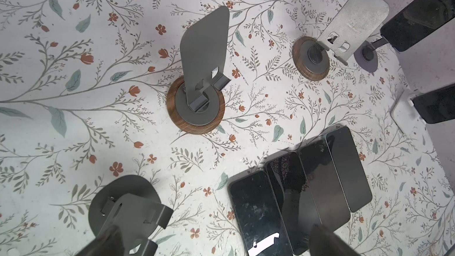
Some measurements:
Query: Which of the dark phone near (254, 203) or the black phone near (342, 145) does not have the other one to its left, from the camera's view?
Result: The dark phone
Query: To move the black phone near (342, 145) farther from the frame's centre, would a right or left pan of the camera help?
Result: Left
Query: Going from the top of the image toward the bottom, which do you get to later: the dark phone near (254, 203) or the black phone near (342, 145)?
Result: The dark phone
Query: Does a band rising from the image's bottom edge touch the dark phone near (254, 203) before it touches the black phone near (342, 145)?
Result: Yes
